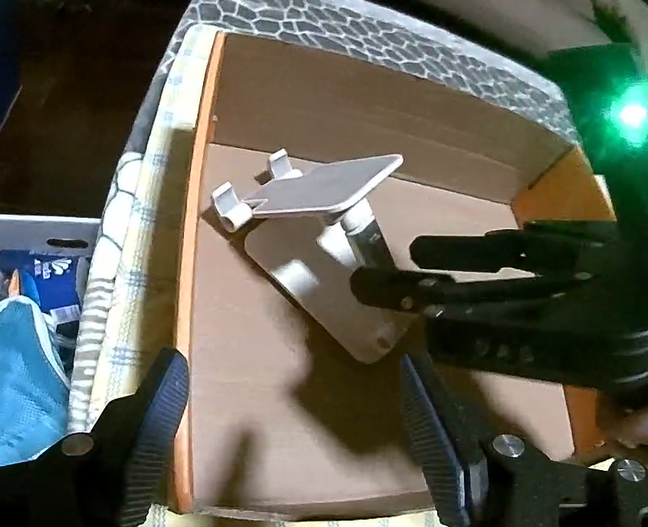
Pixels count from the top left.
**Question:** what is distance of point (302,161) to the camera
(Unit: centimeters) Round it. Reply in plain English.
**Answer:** The distance from the camera to point (302,161) is 32 cm.

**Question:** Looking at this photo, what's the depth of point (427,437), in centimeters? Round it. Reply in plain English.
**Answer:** Relative to the camera, point (427,437) sits at a depth of 9 cm.

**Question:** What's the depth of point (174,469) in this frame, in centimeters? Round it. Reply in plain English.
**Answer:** Point (174,469) has a depth from the camera of 12 cm.

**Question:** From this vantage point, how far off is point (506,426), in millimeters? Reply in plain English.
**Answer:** The depth of point (506,426) is 274 mm.

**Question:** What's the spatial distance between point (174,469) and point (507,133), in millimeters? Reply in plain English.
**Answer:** A straight line from point (174,469) to point (507,133) would be 328 mm long.

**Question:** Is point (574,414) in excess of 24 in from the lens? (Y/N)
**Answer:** N

